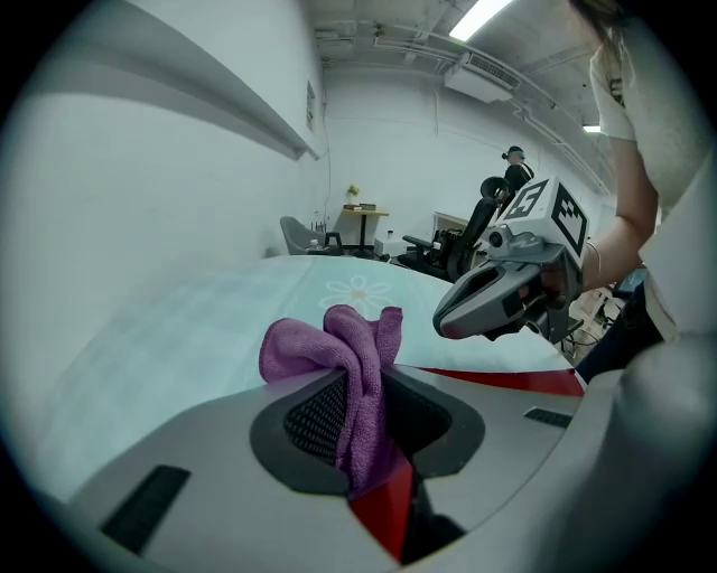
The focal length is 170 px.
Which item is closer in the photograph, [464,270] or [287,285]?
[287,285]

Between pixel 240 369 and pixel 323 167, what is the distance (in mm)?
2673

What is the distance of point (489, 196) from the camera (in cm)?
79.0

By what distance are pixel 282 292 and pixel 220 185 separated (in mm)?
708

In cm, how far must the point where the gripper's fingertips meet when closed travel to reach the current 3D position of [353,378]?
1.9

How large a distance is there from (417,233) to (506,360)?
2.769m

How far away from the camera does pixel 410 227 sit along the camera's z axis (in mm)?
2620

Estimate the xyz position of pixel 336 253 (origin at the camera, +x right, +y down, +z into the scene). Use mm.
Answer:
(-171, -250, 1299)

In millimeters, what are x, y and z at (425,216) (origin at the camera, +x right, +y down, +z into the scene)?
(1081, -1123, 2536)

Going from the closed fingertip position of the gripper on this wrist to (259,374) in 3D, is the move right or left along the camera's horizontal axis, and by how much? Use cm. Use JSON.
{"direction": "left", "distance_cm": 12.9}

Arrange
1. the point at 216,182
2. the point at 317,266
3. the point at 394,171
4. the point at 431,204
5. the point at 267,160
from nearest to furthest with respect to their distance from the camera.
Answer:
the point at 317,266, the point at 216,182, the point at 267,160, the point at 394,171, the point at 431,204

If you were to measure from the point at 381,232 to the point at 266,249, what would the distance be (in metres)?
1.938

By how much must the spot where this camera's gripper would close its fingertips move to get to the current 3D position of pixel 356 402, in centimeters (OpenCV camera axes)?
(-0.9, 1.8, -1.9)

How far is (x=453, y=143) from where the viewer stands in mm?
1983

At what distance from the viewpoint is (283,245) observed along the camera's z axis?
1.427 m

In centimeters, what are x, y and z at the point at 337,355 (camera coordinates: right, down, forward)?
(-1.3, 4.3, 9.8)

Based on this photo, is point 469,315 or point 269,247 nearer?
point 469,315

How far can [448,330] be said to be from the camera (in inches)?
5.47

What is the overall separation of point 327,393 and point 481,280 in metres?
0.190

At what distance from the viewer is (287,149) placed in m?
1.252

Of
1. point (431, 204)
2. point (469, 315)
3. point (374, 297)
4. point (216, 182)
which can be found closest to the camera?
point (469, 315)

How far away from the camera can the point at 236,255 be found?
30.55 inches

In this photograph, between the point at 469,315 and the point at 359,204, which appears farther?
the point at 359,204

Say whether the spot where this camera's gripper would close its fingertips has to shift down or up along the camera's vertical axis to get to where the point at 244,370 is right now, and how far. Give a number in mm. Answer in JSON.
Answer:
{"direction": "down", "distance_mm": 54}

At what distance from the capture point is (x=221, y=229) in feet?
2.080

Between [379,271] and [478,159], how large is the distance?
3.305 metres

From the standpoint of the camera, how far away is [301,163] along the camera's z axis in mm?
1673
